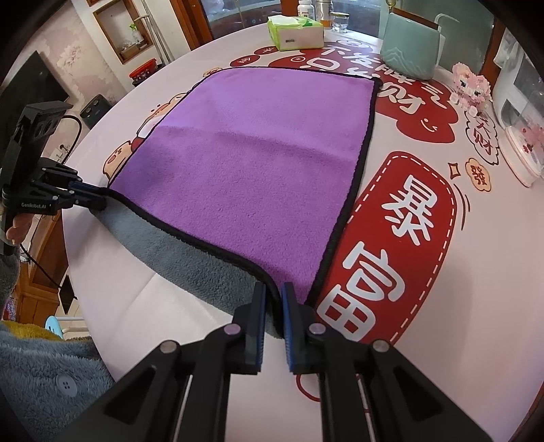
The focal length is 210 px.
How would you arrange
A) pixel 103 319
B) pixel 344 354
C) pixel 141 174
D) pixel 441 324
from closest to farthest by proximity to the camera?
pixel 344 354, pixel 441 324, pixel 103 319, pixel 141 174

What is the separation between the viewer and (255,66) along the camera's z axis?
11.23 inches

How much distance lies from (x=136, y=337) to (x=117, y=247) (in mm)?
103

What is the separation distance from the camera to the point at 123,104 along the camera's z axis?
0.347 metres

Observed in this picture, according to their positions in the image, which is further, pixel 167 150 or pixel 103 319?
pixel 167 150

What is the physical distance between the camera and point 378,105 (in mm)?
209

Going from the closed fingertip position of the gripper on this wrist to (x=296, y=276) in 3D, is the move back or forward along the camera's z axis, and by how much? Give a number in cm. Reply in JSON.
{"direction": "forward", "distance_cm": 2.0}

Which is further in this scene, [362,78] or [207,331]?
[362,78]

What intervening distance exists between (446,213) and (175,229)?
0.258 m

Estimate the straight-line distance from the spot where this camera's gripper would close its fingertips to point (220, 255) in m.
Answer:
0.046

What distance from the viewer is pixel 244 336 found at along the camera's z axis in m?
0.075

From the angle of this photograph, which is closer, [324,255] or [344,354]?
[344,354]

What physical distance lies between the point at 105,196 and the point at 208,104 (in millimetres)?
186

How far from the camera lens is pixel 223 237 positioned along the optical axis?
168mm

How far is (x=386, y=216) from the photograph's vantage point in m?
0.158

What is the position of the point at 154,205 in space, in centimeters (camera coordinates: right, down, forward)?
(-12.4, -3.0, 19.3)

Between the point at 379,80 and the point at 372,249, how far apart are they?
0.275m

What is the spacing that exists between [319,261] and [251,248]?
0.176 feet

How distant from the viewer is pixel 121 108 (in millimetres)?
339

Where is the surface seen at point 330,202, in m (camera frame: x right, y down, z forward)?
(0.048, -0.026, 0.167)

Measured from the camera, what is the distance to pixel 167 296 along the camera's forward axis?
0.528ft

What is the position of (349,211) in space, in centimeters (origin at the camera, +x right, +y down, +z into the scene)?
(6.4, -1.8, 16.3)

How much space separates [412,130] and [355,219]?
157 mm

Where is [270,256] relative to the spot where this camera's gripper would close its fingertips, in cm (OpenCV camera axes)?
(-0.3, -2.0, 2.9)

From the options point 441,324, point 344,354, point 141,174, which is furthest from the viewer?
point 141,174

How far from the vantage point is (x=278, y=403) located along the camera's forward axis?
0.119m

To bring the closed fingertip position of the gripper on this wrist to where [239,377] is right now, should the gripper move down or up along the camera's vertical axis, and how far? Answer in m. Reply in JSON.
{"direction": "down", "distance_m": 0.073}
